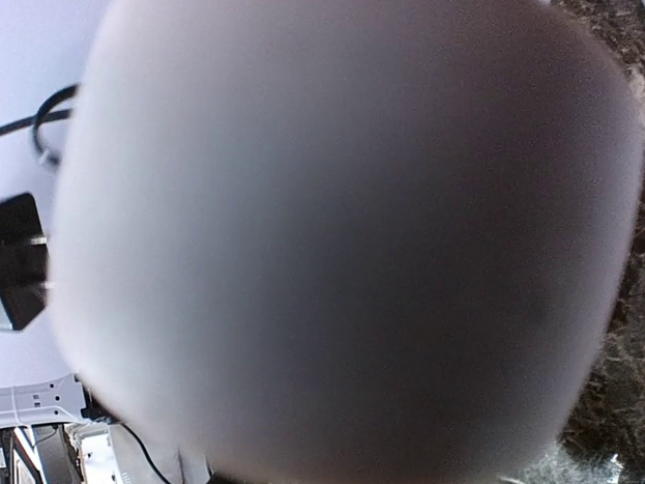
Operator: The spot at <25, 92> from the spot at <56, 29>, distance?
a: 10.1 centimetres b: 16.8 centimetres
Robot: a
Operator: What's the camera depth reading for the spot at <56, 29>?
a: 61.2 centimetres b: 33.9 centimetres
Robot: b
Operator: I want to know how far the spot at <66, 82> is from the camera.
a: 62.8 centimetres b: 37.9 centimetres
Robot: b
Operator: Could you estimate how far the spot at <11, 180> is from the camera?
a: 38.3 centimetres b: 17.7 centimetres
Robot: a
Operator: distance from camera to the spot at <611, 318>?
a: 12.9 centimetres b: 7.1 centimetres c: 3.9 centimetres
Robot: b
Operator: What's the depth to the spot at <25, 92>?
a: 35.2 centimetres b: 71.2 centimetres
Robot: a
